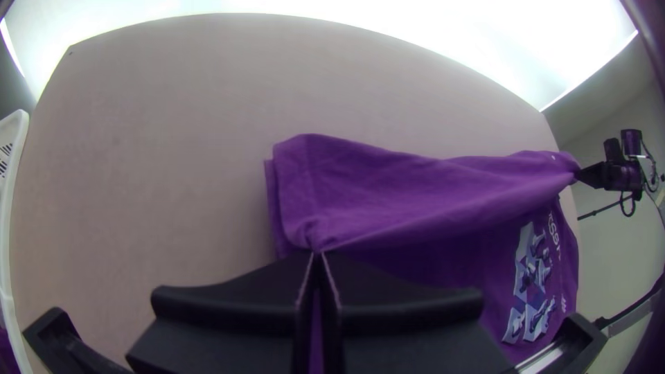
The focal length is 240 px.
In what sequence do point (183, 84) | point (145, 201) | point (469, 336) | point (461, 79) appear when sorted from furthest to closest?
point (461, 79), point (183, 84), point (145, 201), point (469, 336)

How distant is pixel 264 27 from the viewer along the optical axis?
0.771ft

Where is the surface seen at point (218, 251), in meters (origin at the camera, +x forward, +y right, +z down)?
(0.152, -0.067, 0.041)

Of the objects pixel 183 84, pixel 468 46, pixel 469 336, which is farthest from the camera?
pixel 468 46

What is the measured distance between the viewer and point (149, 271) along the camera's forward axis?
133 mm

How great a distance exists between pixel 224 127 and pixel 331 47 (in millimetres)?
167

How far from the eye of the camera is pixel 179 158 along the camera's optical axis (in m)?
0.164

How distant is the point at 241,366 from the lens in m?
0.032

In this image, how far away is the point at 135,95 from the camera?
0.167 metres

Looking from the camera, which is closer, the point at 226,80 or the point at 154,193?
the point at 154,193

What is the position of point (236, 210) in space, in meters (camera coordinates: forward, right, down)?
(0.165, -0.057, 0.013)

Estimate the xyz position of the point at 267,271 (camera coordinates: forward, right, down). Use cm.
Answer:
(7.2, -1.5, 2.6)

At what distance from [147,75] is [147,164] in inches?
4.17

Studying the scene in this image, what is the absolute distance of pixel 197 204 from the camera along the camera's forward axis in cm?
15.8

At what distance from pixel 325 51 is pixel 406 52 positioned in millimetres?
143

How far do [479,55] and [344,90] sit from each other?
1.693ft

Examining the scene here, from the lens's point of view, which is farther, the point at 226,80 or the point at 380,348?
the point at 226,80

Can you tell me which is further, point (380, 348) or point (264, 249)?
point (264, 249)

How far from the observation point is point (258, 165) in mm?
180

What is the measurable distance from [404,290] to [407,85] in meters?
0.280

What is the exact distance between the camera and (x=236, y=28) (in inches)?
8.81

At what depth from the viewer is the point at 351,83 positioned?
23.6 cm

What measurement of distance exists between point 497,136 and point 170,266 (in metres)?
0.457
